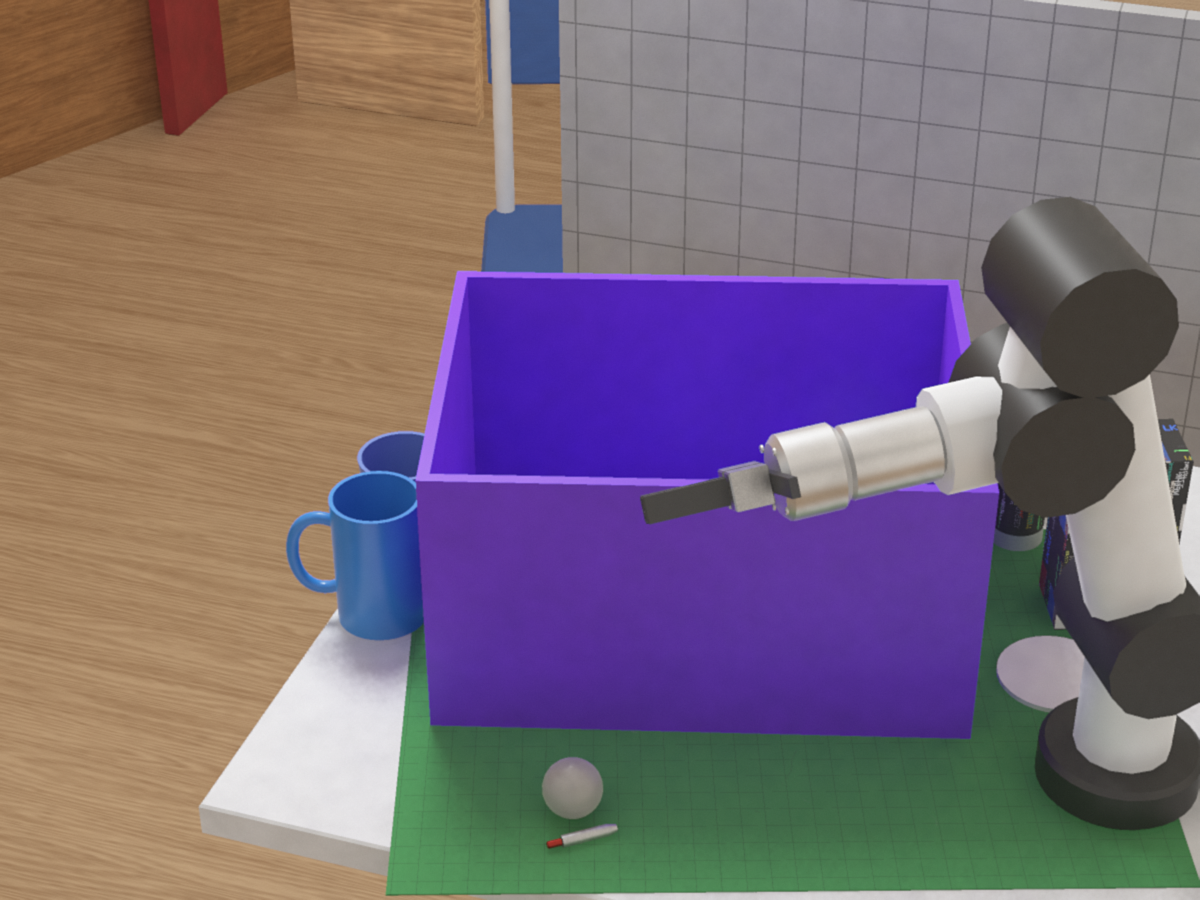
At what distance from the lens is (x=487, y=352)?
180.5 cm

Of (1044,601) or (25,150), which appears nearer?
(1044,601)

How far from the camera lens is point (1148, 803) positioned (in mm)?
1530

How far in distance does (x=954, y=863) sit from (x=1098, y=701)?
150 millimetres

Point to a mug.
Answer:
[369, 554]

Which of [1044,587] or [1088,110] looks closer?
[1044,587]

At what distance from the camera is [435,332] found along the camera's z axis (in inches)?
155.58

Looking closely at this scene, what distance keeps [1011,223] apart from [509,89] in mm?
1946

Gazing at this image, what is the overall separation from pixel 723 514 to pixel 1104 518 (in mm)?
262

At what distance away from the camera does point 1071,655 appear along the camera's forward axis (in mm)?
1705

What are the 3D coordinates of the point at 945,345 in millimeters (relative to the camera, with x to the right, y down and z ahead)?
(276, -83, 1764)

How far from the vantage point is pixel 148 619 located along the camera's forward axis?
10.677ft

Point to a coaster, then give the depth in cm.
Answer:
(1041, 671), 168.9 cm

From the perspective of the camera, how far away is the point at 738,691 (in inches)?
63.56

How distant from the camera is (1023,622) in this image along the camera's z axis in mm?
1746

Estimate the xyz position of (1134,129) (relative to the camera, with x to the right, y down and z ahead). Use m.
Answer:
(0.476, -0.285, 1.968)

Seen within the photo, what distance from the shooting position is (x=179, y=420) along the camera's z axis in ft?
12.172

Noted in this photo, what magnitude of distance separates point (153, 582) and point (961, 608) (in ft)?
6.553
